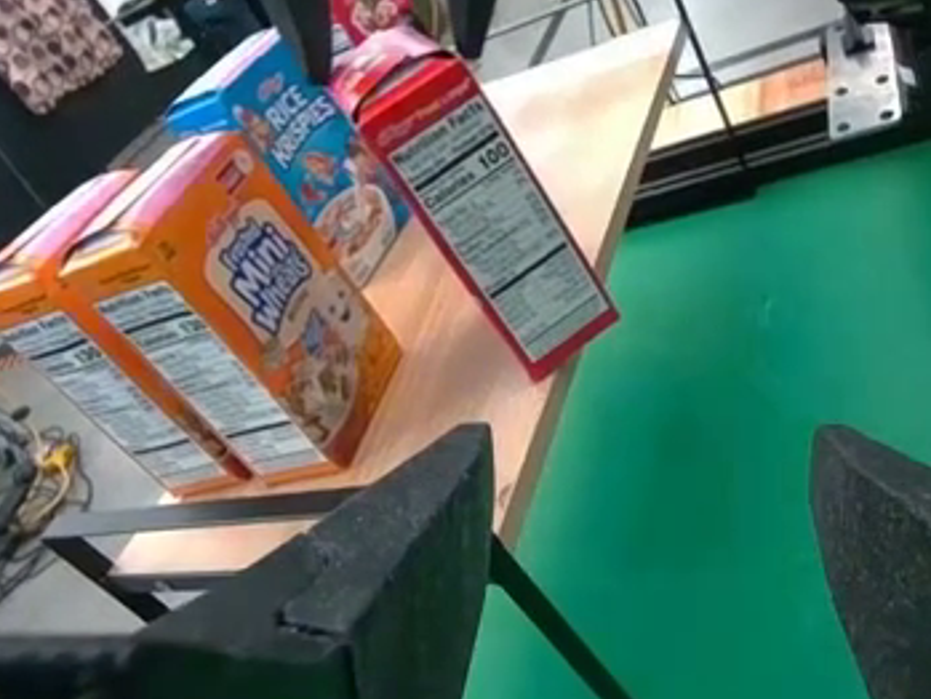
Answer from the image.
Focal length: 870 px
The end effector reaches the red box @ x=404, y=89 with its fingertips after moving 6.5 cm to the left, 2.8 cm up and 18.3 cm forward.
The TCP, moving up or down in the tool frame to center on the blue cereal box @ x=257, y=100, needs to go 0.9 cm up.
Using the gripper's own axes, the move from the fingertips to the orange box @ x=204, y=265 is 14.0 cm to the left, 3.2 cm down and 18.9 cm forward.
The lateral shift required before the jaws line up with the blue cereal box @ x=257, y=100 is 16.5 cm to the left.
